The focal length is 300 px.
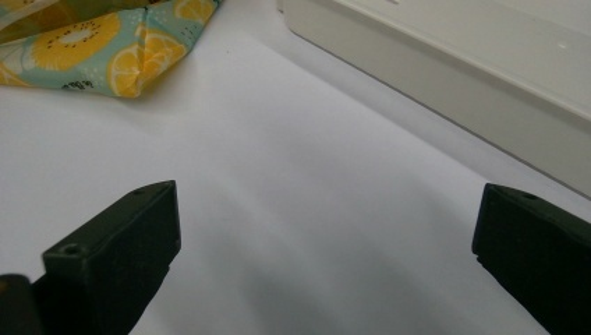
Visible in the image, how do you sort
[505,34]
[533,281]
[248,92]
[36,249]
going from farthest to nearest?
1. [505,34]
2. [248,92]
3. [36,249]
4. [533,281]

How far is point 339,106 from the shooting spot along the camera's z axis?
0.163m

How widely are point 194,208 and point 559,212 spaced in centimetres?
12.5

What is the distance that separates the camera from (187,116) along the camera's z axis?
16.2cm

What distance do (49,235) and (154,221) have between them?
94mm

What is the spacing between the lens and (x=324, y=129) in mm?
156

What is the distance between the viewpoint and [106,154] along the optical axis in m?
0.151

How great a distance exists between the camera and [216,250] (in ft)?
0.413

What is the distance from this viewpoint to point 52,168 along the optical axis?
0.483ft

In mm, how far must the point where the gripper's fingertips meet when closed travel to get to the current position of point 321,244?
29

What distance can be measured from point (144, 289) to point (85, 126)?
0.129 metres

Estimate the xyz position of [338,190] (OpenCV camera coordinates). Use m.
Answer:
(0.020, 0.011, 0.139)

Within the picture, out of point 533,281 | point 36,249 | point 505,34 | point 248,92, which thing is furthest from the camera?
point 505,34

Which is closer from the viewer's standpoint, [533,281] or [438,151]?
[533,281]

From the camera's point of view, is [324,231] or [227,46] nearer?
[324,231]

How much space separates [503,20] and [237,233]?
0.710 ft

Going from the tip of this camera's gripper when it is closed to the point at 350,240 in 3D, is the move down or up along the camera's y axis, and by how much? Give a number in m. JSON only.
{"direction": "down", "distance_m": 0.024}

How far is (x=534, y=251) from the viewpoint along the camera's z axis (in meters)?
0.070

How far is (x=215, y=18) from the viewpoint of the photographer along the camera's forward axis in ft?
0.665

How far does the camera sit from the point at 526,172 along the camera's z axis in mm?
141

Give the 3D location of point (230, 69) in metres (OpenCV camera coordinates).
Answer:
(-0.038, -0.058, 0.179)

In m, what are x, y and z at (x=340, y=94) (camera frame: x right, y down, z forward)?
(0.025, -0.040, 0.167)

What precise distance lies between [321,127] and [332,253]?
0.064 metres

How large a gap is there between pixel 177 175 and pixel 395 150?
0.106 metres

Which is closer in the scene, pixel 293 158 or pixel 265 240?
pixel 265 240

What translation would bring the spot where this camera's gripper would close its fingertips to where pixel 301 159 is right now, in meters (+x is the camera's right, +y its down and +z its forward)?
(-0.006, -0.010, 0.034)

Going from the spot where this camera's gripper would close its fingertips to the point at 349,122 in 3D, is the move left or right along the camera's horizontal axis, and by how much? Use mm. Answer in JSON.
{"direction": "right", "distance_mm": 19}
